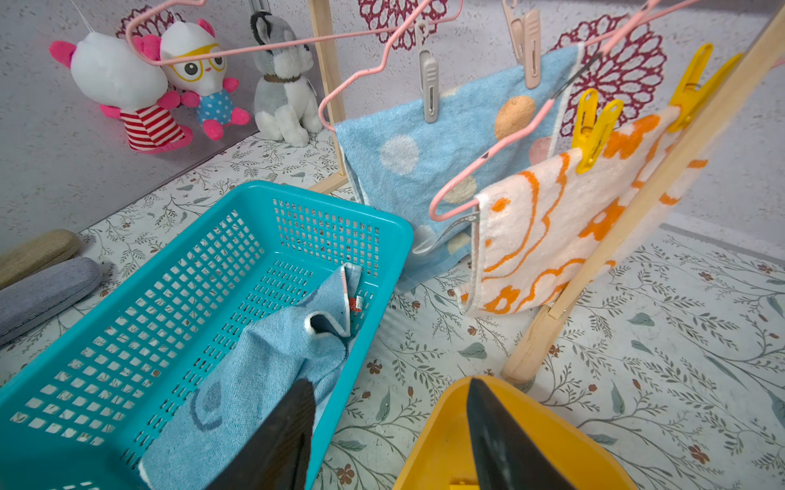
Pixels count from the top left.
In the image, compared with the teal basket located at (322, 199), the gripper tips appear lower.
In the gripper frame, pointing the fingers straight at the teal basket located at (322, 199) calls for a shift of 91 millimeters left and 29 millimeters down.
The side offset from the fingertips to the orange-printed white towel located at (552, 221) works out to 145 millimeters right.
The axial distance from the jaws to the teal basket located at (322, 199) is 284 millimeters.
